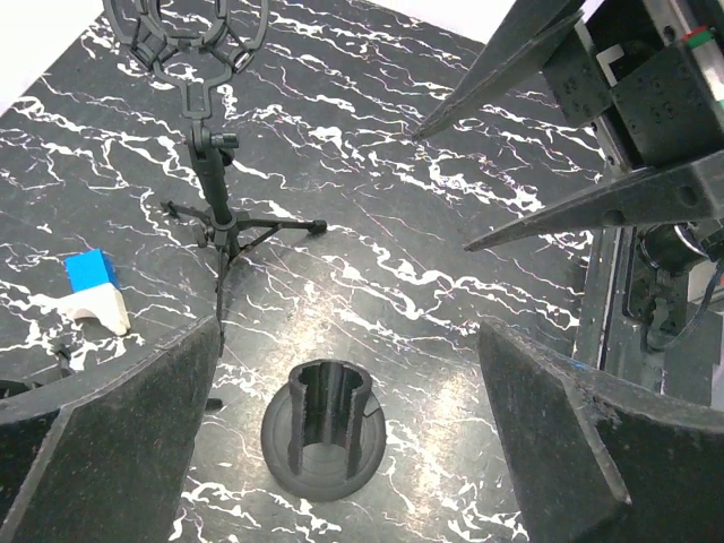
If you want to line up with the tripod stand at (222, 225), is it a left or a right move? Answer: left
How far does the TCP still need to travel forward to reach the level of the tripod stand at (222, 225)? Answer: approx. 0.201 m
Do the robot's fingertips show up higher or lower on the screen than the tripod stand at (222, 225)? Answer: lower
